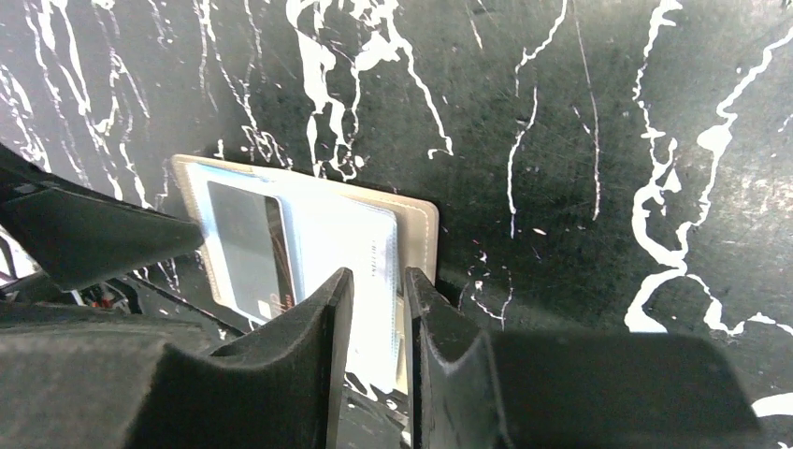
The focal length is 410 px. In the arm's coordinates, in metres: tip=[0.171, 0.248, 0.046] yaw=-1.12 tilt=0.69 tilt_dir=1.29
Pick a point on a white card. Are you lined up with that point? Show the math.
White card: at (347, 238)
Where the gripper would land if it went straight down: (417, 242)
Gap right in the image ≈ -0.030 m
Gap up in the image ≈ -0.001 m
Image right, in the arm's axes = (cos(yaw), sin(yaw)) = (cos(-1.12), sin(-1.12)) = (0.436, -0.900)
Image up, in the arm's axes = (-sin(yaw), cos(yaw)) = (0.900, 0.436)
Move = gap right * image right + gap up * image up = -0.030 * (0.436, -0.900) + (-0.001) * (0.900, 0.436) = (-0.014, 0.027) m
Target = tip + move = (0.171, 0.248) + (-0.014, 0.027) = (0.157, 0.275) m
Length of the move = sqrt((-0.014)^2 + 0.027^2) = 0.030 m
Lined up (within 0.02 m)? 0.030 >= 0.02, so no
